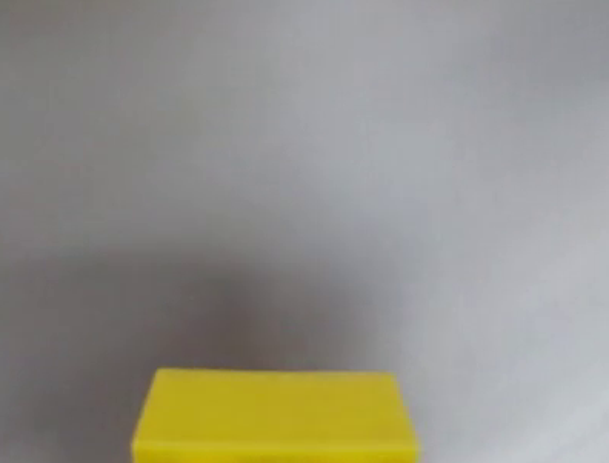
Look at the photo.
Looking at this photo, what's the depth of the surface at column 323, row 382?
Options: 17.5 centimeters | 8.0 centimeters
8.0 centimeters
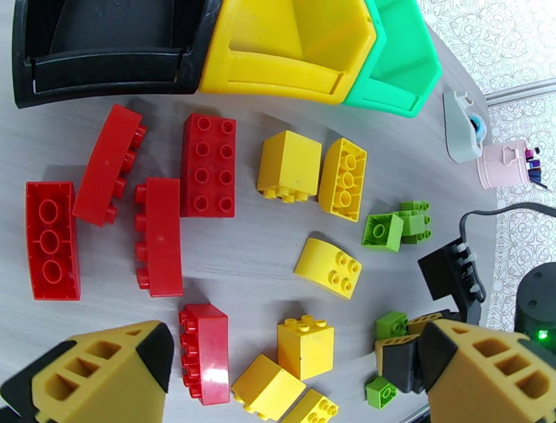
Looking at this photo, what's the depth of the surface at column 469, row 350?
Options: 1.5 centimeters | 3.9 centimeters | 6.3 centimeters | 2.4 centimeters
6.3 centimeters
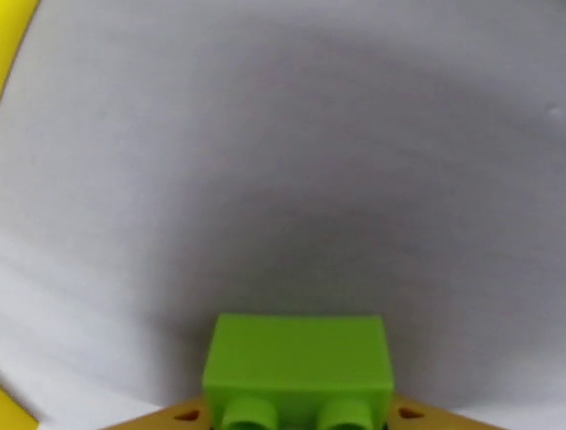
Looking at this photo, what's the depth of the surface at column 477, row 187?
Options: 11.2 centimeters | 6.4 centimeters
6.4 centimeters
